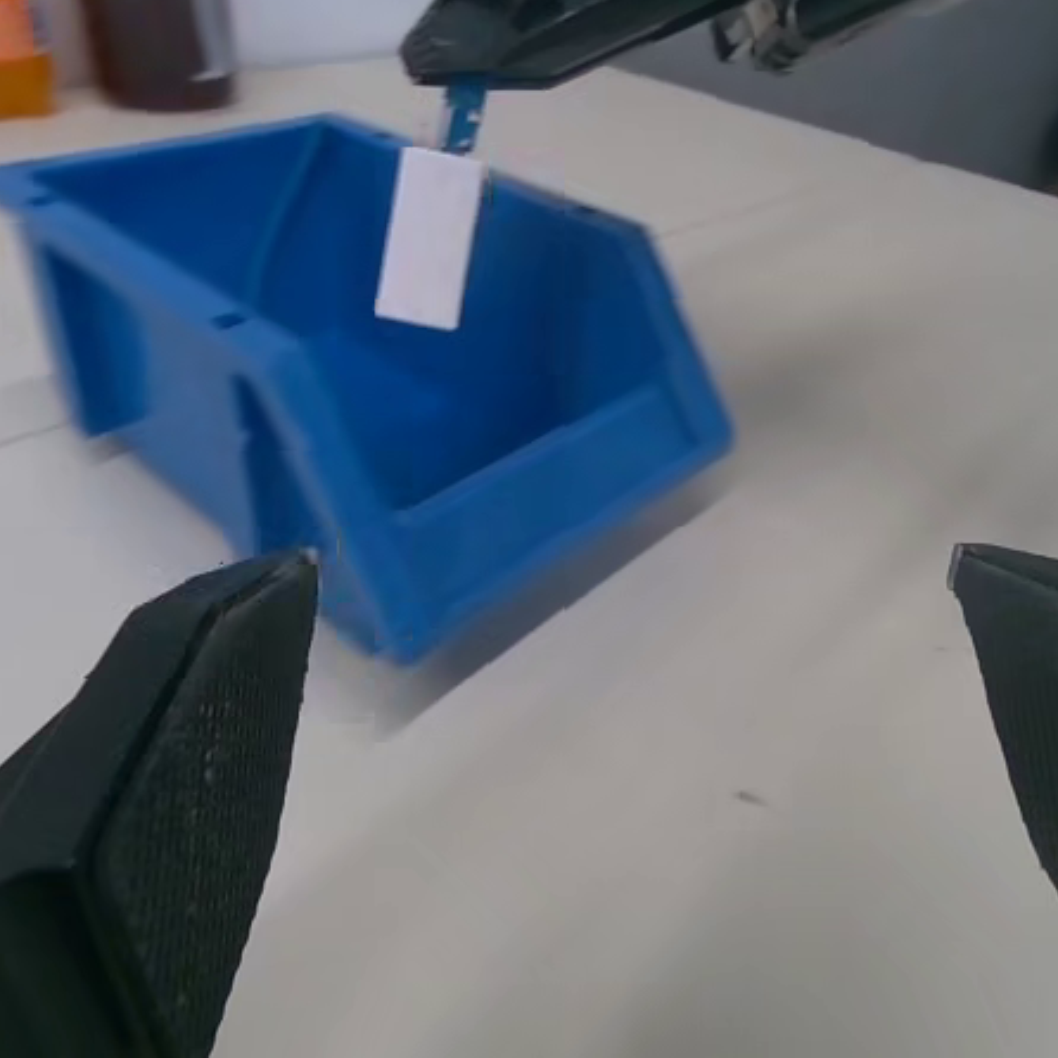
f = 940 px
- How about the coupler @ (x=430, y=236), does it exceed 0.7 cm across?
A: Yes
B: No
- A
